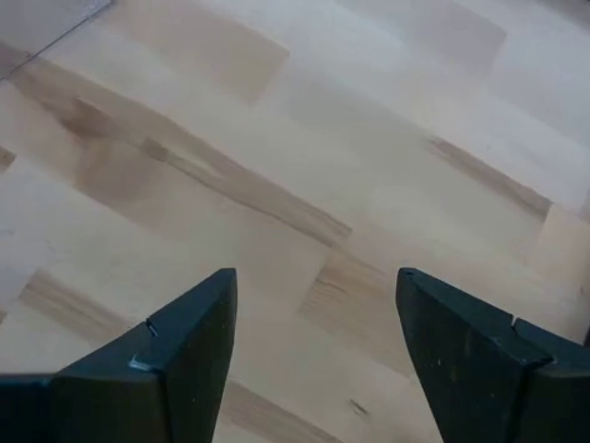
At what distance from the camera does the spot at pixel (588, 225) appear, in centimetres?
Depth: 24.2 cm.
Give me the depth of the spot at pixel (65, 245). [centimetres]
Somewhere near 21.0 cm.
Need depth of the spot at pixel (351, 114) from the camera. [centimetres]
Roughly 23.9 cm from the viewpoint.
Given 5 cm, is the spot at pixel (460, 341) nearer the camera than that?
No.
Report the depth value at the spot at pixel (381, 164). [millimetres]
The spot at pixel (381, 164) sits about 236 mm away.
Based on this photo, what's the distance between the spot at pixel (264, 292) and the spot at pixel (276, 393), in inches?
Somewhere around 2.0 in.
